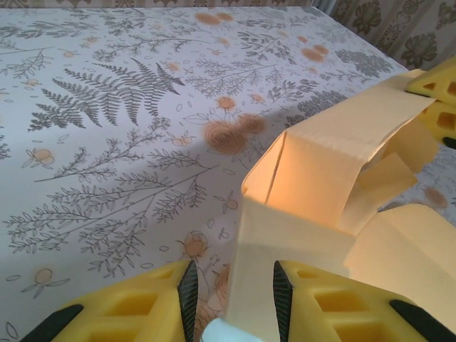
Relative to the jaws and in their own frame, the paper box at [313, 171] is 0.034 metres to the right, 0.019 metres up and 0.040 metres forward.
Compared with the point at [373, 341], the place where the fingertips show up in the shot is higher.
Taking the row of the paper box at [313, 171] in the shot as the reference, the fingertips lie below it.
